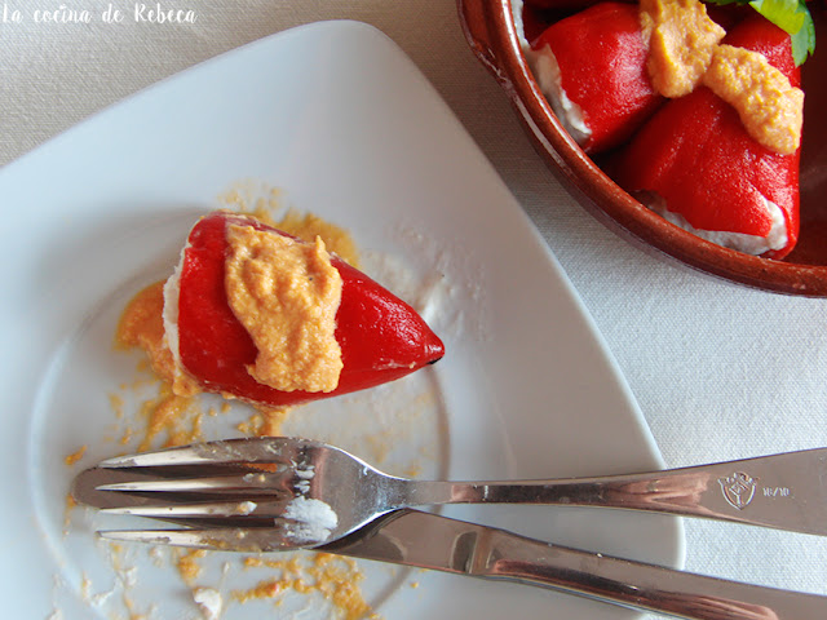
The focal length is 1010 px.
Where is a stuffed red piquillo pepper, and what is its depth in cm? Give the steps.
Position in the image: (231, 346)
Edge pixels: (167, 302), (441, 357)
Apparent size = √((441 − 167)² + (357 − 302)²) = 279 px
Actual size ≈ 6.5 cm
Distance = focal length × actual size ÷ apparent size = 1010 × 6.5 ÷ 279 = 23.5 cm
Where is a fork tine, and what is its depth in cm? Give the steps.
Position in the image: (212, 452)
Edge pixels: (98, 465), (292, 447)
Apparent size = √((292 − 98)² + (465 − 447)²) = 195 px
Actual size ≈ 4.7 cm
Distance = focal length × actual size ÷ apparent size = 1010 × 4.7 ÷ 195 = 24.3 cm
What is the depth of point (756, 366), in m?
0.26
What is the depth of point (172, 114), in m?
0.24
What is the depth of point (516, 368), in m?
0.25
